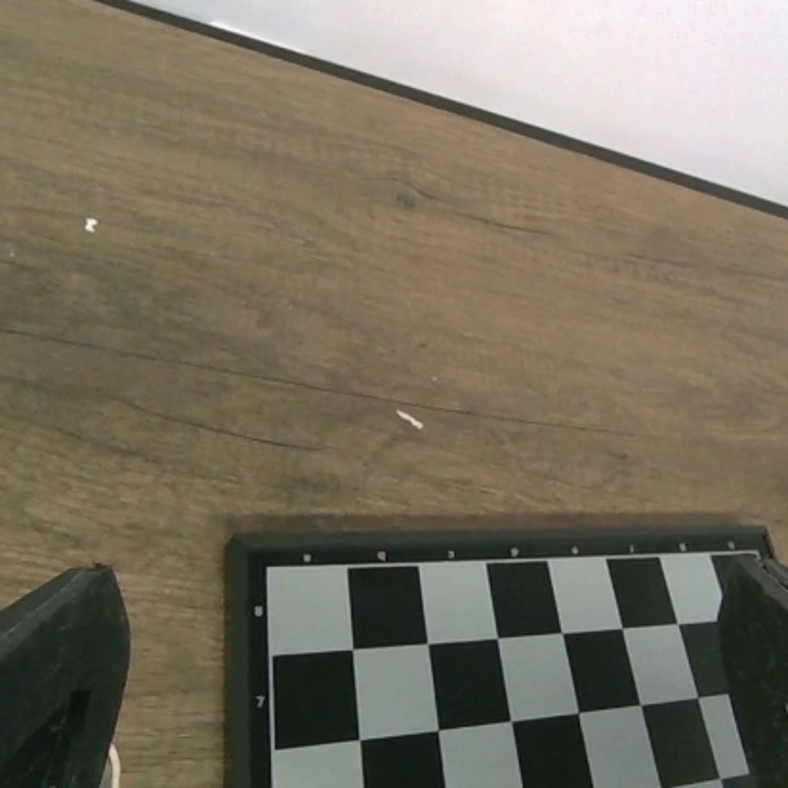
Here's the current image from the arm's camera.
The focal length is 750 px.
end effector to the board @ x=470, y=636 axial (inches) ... 6.1
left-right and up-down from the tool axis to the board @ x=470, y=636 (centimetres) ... 2.0 to the right, 17.0 down
